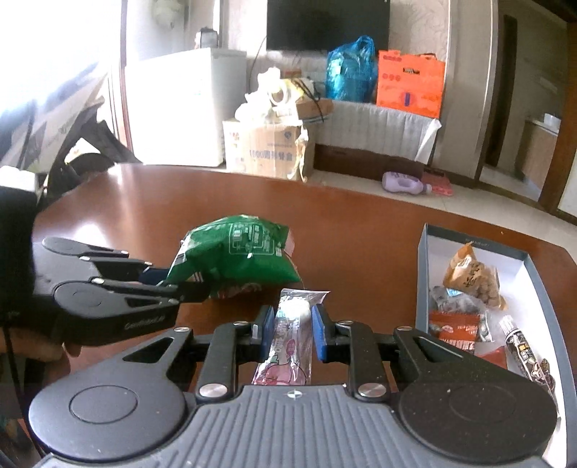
Kindly provide the distance between pixel (392, 300) and pixel (207, 24). (in centimetres) Measured point to point, pixel (392, 300) and pixel (207, 24) are 266 cm apart.
Looking at this photo, what's the depth of pixel (392, 300) in centimetres? The distance between the camera and pixel (392, 300) comes out to 28 cm.
How far away does pixel (440, 93) sit from the point where this was shot in centimetres? The estimated depth of pixel (440, 93) from the camera is 128 cm.
Estimate how far pixel (440, 93) lies from pixel (79, 147) in the physical scene. (in centimetres) The direct distance between pixel (79, 147) and pixel (440, 93) works out to 204 cm.
